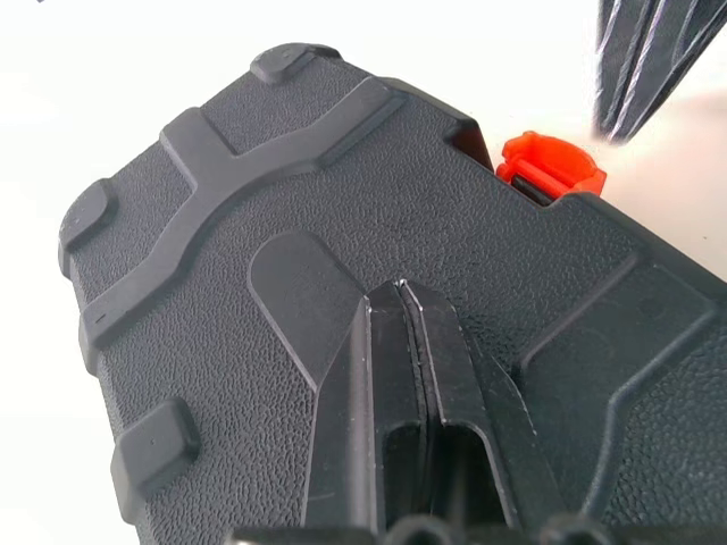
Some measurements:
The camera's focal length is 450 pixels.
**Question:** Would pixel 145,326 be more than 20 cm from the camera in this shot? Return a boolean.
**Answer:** false

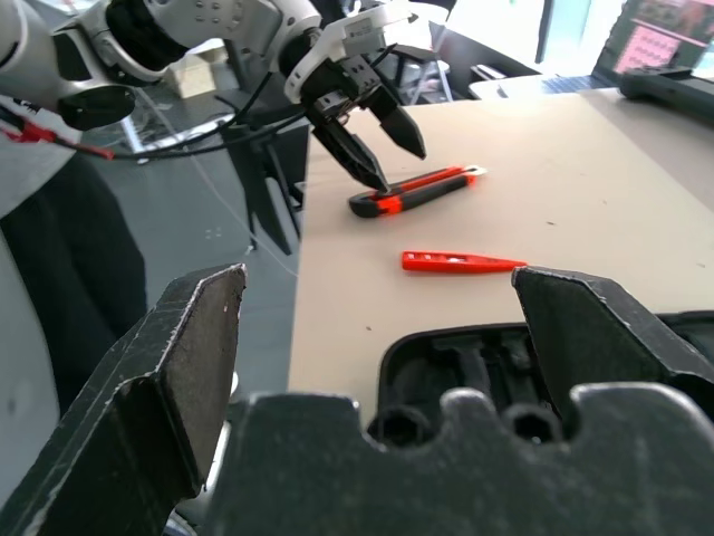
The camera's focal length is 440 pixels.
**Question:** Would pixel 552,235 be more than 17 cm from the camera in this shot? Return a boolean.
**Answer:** true

